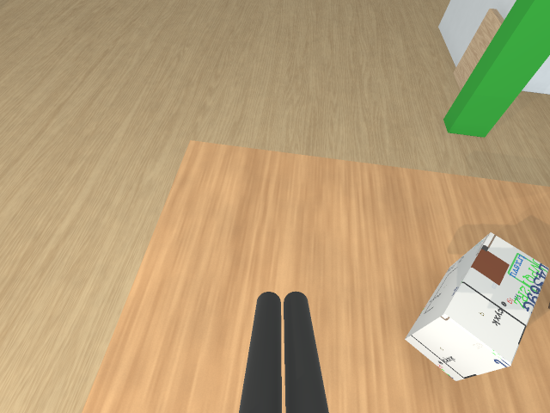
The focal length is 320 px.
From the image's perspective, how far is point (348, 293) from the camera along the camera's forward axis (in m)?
0.24

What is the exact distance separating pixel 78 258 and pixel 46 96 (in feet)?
3.35

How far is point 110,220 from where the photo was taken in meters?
1.21

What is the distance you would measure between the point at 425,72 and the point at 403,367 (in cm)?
223.8

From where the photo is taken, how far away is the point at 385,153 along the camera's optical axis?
5.084 feet

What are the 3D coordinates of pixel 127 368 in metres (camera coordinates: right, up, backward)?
(-0.095, -0.104, -0.203)

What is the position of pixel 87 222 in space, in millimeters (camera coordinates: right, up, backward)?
(-715, -61, -1202)

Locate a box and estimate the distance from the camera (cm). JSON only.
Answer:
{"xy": [479, 310], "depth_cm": 18.4}

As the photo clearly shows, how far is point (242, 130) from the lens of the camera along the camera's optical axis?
1.57 m

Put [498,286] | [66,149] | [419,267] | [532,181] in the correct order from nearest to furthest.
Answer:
[498,286]
[419,267]
[66,149]
[532,181]

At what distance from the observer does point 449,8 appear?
2299mm

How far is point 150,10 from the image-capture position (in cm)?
226.2

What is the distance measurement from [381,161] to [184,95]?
109.0cm

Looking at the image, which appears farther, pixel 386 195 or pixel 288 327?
pixel 386 195

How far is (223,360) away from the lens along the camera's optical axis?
8.26 inches

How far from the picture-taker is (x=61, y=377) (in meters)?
0.90

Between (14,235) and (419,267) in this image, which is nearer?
(419,267)

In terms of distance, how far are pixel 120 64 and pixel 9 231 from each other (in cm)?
113.9
